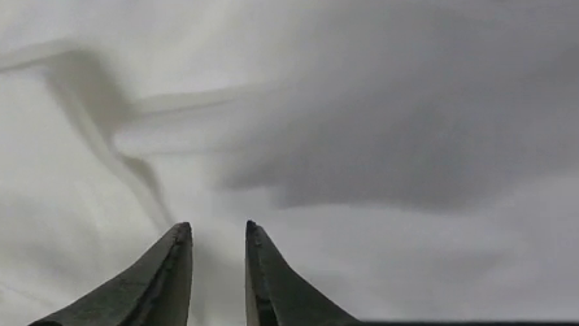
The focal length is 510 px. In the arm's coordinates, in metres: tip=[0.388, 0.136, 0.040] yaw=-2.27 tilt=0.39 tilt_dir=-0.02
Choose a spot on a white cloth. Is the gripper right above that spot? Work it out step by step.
White cloth: at (364, 59)
Where the gripper would land: (239, 185)
Gap right in the picture ≈ 0.035 m
Gap up in the picture ≈ 0.047 m
Picture right, in the arm's axes = (cos(yaw), sin(yaw)) = (cos(-2.27), sin(-2.27)) = (-0.644, -0.765)
Picture up, in the arm's axes = (-sin(yaw), cos(yaw)) = (0.765, -0.644)
Move = gap right × picture right + gap up × picture up = 0.035 × (-0.644, -0.765) + 0.047 × (0.765, -0.644) = (0.013, -0.057) m
New position = tip + move = (0.388, 0.136) + (0.013, -0.057) = (0.401, 0.079) m
Distance to move = √(0.013² + (-0.057)²) = 0.058 m
Lined up (within 0.02 m)? 0.058 ≥ 0.02, so no
